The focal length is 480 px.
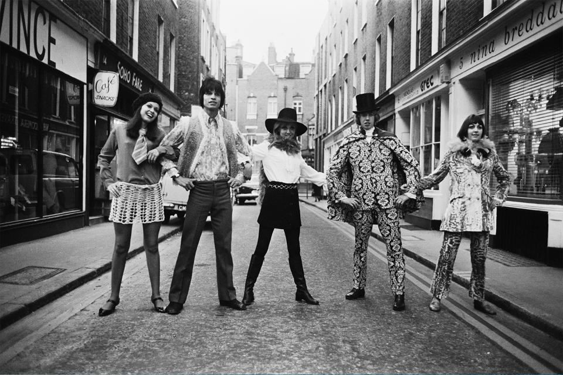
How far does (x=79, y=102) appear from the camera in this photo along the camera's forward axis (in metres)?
10.8

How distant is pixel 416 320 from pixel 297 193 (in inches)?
65.3

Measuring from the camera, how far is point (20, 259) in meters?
6.59

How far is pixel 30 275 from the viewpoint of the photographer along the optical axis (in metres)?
5.64

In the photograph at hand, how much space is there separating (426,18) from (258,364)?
12704 millimetres

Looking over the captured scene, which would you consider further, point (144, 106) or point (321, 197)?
point (321, 197)

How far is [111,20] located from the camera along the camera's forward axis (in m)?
13.1

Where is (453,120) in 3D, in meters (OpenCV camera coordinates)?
(3.99, -1.55, 11.09)

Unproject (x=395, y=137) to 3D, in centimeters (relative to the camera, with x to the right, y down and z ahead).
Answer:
(112, -49, 468)

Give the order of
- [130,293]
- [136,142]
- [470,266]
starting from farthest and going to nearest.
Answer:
1. [470,266]
2. [130,293]
3. [136,142]

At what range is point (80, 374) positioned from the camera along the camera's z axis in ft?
9.70

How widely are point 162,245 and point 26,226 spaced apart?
2377mm

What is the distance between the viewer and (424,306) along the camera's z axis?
482 centimetres

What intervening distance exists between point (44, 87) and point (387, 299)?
7758mm

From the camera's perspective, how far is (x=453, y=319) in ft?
14.4

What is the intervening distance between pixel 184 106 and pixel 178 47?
117 inches

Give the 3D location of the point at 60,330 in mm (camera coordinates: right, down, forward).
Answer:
(-1804, 1164, 3883)

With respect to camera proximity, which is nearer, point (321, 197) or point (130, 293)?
point (130, 293)

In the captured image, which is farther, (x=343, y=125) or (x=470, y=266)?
(x=343, y=125)

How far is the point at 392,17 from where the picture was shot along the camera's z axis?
17.2 metres

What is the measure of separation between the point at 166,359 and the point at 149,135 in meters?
2.13

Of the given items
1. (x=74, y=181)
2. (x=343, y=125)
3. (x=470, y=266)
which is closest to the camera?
(x=470, y=266)

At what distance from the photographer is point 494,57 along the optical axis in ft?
29.9
